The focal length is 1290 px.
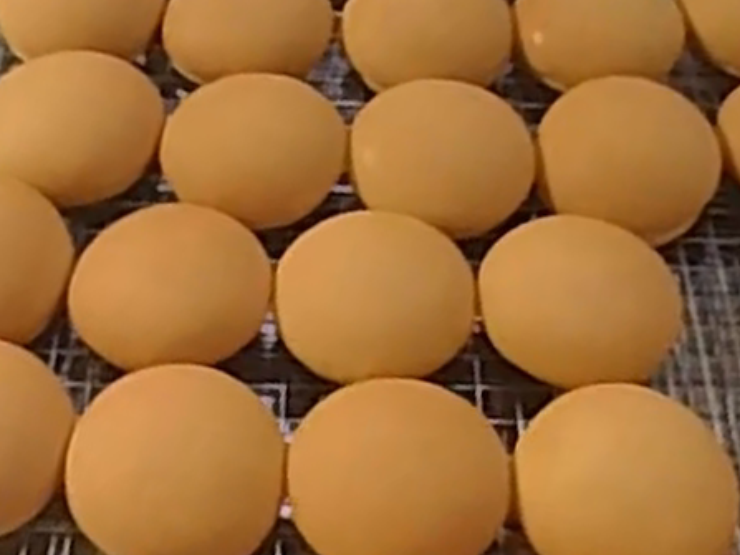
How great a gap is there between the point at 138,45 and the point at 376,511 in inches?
13.12

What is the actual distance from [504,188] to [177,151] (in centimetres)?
17.6

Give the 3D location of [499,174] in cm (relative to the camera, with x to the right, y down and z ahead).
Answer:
(6.8, -5.5, 69.1)

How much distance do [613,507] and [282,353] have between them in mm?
179

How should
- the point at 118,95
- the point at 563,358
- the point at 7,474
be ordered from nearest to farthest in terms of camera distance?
the point at 7,474 < the point at 563,358 < the point at 118,95

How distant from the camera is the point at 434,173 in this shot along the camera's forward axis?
2.264 feet

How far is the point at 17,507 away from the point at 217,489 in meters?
0.089

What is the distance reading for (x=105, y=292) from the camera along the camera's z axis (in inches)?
25.29

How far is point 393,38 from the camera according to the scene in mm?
739

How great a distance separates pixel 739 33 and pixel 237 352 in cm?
34.9

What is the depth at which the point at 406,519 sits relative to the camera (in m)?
0.587

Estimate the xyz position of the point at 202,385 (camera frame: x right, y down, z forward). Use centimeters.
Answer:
(-7.7, 5.0, 59.4)

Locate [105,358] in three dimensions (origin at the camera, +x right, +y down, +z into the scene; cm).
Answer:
(-13.2, 4.1, 64.3)

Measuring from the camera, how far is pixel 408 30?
2.419 feet

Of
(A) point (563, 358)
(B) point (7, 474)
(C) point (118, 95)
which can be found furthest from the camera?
(C) point (118, 95)

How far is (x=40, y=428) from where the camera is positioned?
58.2cm

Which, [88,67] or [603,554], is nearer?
[603,554]

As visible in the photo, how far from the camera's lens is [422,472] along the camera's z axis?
591 mm

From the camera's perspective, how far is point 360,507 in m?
0.586

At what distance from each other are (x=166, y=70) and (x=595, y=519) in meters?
0.372

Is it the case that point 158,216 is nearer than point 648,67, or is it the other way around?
point 158,216

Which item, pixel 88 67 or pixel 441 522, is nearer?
pixel 441 522

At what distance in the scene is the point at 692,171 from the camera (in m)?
0.689
